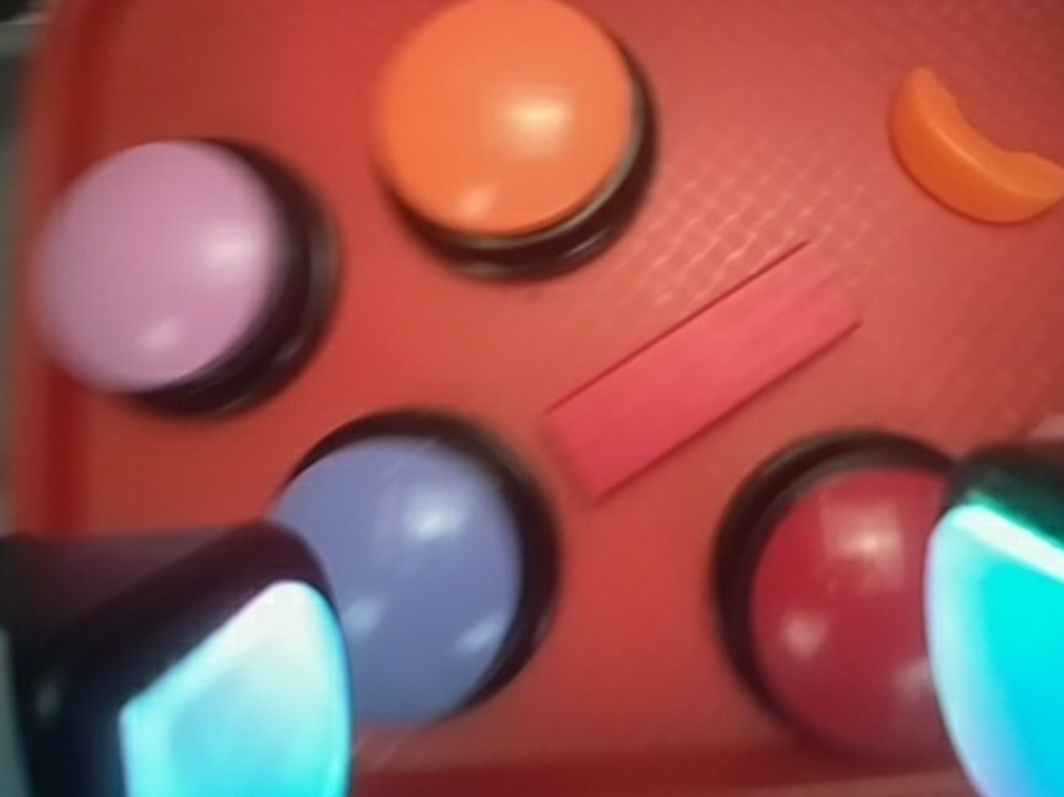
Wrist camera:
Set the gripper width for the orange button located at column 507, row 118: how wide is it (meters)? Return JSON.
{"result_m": 0.075}

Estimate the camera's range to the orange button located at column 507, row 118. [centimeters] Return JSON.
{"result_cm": 22.3}

